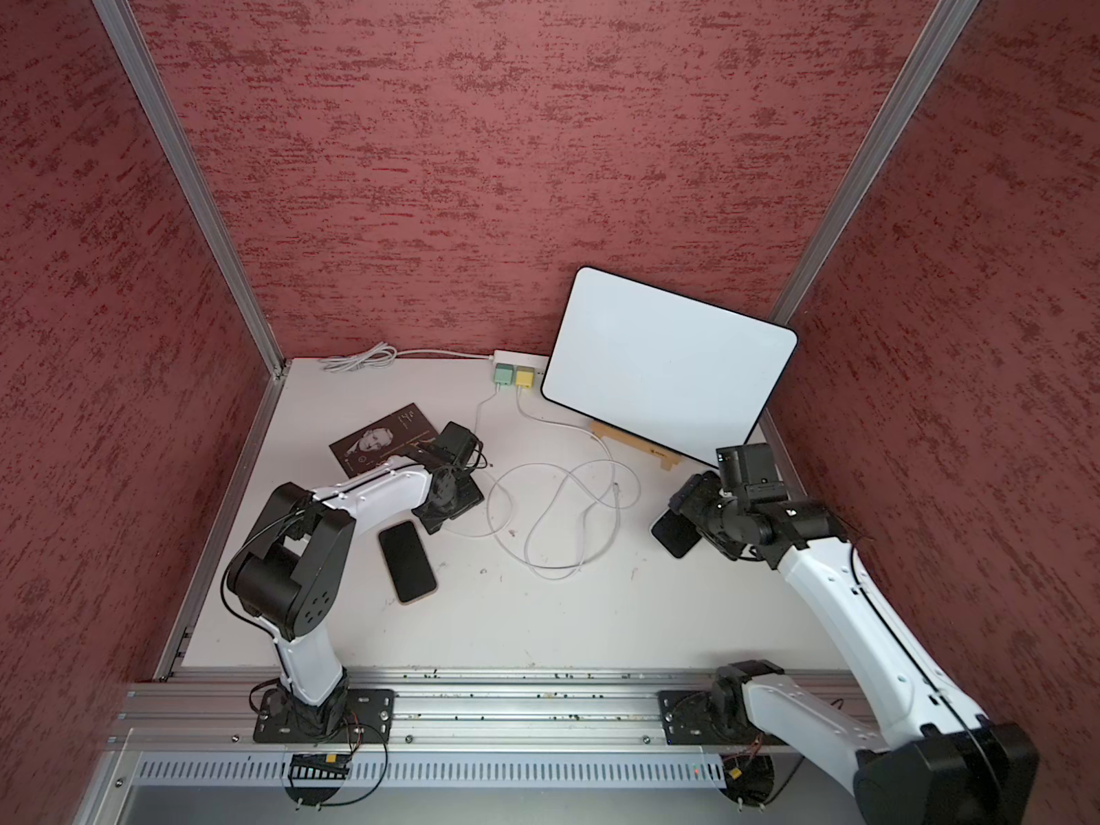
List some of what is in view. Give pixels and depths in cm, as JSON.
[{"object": "aluminium mounting rail", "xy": [248, 710], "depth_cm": 74.2}, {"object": "white power strip cord", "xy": [378, 355], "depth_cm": 122.0}, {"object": "wooden tablet stand", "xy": [669, 458], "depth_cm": 101.1}, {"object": "dark portrait book", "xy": [407, 428], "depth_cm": 108.9}, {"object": "green charger plug", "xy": [503, 372], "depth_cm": 118.2}]
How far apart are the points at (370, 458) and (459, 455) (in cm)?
32.6
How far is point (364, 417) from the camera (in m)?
1.111
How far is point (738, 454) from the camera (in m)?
0.626
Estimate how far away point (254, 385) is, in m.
1.178
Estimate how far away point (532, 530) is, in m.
0.948
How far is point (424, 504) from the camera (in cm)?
68.9
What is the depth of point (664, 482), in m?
1.026
